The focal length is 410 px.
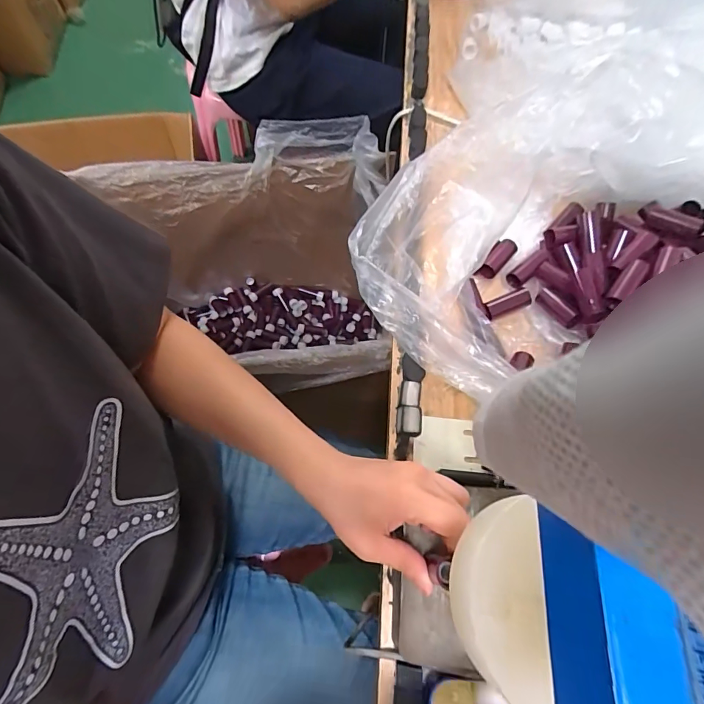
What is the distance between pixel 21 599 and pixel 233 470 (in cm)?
27.3

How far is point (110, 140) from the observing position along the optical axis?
1.029 metres

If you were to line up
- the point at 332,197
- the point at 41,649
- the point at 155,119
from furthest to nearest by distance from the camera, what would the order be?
the point at 155,119 → the point at 332,197 → the point at 41,649

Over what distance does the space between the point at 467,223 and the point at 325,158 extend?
364 millimetres

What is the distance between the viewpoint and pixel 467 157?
1.188 feet

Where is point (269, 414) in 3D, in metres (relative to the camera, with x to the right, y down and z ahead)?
(-0.069, 0.052, 0.340)

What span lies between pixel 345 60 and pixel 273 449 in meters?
0.839

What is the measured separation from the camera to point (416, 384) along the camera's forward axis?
1.283 feet

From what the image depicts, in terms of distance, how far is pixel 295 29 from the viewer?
77.8 cm

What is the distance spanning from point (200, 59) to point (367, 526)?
0.985 meters

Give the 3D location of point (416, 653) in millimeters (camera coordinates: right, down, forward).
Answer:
(46, 215, 292)

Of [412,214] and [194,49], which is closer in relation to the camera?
[412,214]

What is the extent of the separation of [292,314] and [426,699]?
805mm

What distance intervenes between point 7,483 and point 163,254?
229mm

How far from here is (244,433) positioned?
332mm

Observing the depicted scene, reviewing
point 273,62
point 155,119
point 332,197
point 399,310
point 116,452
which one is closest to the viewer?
point 116,452

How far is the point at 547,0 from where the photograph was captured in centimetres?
59.1

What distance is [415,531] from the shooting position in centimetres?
31.9

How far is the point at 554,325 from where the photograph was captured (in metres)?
0.421

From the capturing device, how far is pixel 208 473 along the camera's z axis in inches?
16.95

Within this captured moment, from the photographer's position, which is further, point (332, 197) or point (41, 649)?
point (332, 197)

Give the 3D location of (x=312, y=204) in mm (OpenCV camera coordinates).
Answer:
(-71, -267, 741)

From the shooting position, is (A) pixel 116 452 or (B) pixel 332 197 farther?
(B) pixel 332 197
